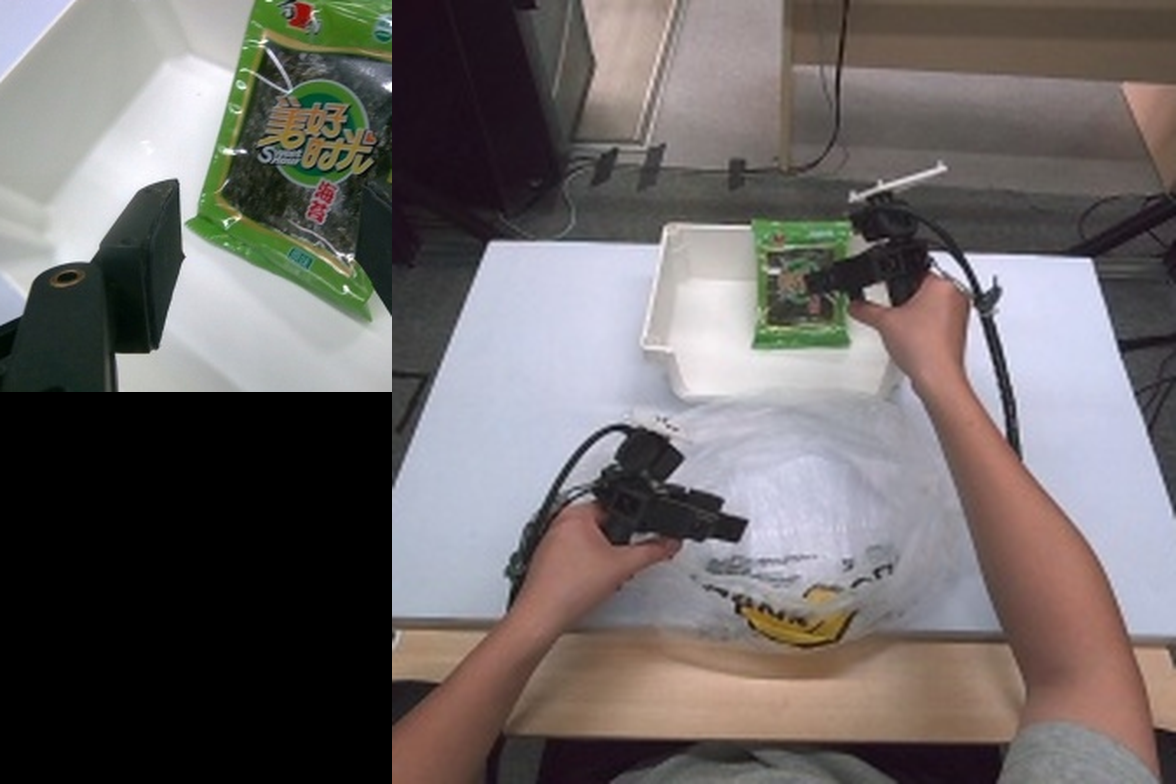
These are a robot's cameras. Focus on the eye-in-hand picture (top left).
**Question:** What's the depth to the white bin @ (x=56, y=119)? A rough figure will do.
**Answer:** ~10 inches

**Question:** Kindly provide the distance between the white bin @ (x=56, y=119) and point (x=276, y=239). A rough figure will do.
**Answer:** ~6 inches

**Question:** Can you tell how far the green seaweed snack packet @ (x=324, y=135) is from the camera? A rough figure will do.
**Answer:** ~7 inches

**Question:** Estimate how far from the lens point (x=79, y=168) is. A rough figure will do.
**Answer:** ~11 inches

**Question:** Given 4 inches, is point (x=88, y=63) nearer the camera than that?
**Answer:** No

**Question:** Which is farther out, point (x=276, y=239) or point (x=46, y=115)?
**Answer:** Point (x=46, y=115)

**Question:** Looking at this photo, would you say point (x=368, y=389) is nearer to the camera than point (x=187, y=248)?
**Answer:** Yes

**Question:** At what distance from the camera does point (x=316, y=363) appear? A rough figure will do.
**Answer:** ~7 inches

